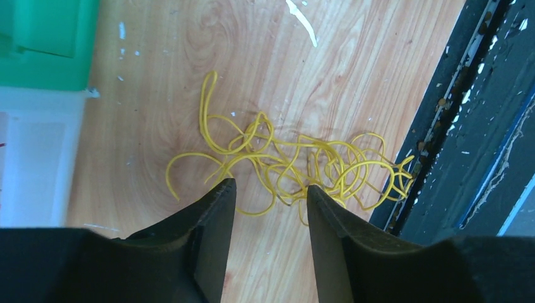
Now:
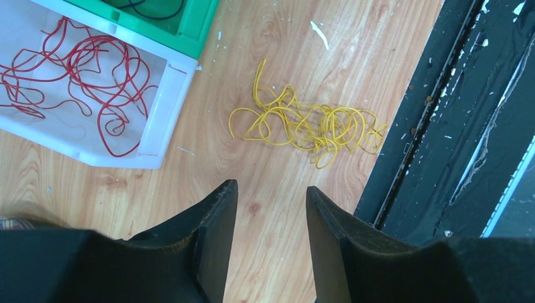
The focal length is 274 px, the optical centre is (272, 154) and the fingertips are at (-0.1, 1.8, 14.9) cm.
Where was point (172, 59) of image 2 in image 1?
[18, 108]
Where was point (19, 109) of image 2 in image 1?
out of view
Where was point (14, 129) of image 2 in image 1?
out of view
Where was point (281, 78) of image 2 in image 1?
[244, 98]
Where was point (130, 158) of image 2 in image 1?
out of view
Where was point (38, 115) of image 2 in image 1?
out of view
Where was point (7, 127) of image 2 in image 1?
out of view
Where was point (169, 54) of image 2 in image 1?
[8, 100]
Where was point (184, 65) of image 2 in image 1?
[53, 112]
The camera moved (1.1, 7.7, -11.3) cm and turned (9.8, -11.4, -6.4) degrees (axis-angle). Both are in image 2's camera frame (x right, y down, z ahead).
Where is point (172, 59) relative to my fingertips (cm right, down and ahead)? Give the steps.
In image 1: (18, 108)
Lens distortion: small
With the camera's turn undone = (18, 108) rotated by (-9.8, 11.4, 6.4) degrees = (111, 138)
Parallax in y = 138 - 59 = 79 px
Pixels from centre = 138 - 154 = -16 px
Depth = (focal length * move down - pixels from centre * move ahead) / parallax = (274 * 7.7 - (-16) * (-11.3)) / 79 = (2109.8 - 180.8) / 79 = 1929 / 79 = 24.4 cm
Right of the camera = (x - centre x) * depth / focal length = (172 - 272) * 24.4 / 274 = -8.9 cm
Down from the camera = (y - centre y) * depth / focal length = (59 - 154) * 24.4 / 274 = -8.5 cm
Offset = (right, down, depth) - fingertips = (-8.9, -8.5, 24.4) - (-0.1, 1.8, 14.9) = (-8.8, -10.3, 9.5) cm
Between the fingers? no
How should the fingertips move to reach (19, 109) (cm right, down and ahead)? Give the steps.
In image 1: out of view, so can't triangulate
Estimated depth ~ 24.8 cm
Right of the camera ~ -23.3 cm
Down from the camera ~ -4.1 cm
Offset = (right, down, depth) - fingertips = (-23.3, -4.1, 24.8) - (-0.1, 1.8, 14.9) = (-23.2, -5.9, 9.9) cm
Between the fingers? no
